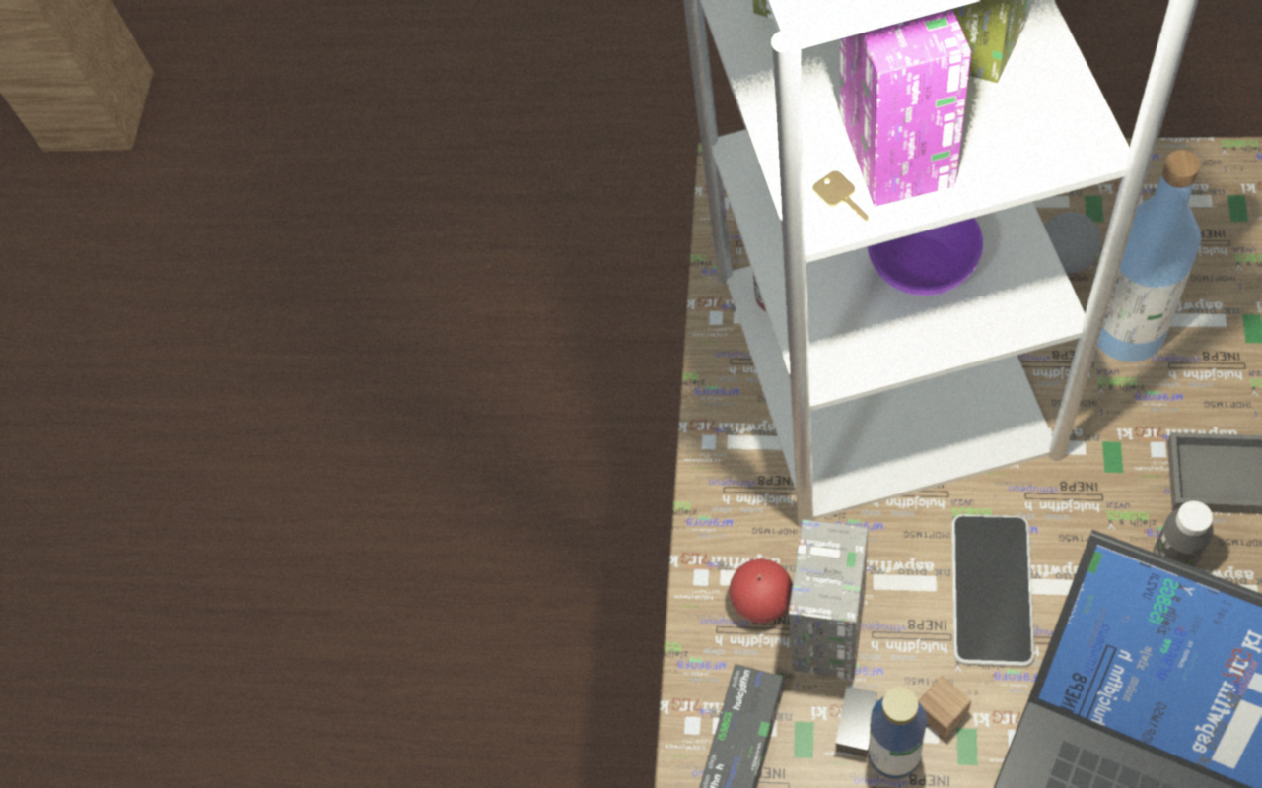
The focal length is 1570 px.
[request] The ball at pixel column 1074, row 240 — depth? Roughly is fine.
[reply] It's about 1.7m away.
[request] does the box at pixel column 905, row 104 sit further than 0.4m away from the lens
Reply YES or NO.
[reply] YES
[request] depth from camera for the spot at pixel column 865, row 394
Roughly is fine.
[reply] That's 1.4m.
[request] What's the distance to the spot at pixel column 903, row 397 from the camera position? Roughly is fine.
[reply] Looks like 1.7m.
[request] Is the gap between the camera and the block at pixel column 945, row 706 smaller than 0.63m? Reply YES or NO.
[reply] NO
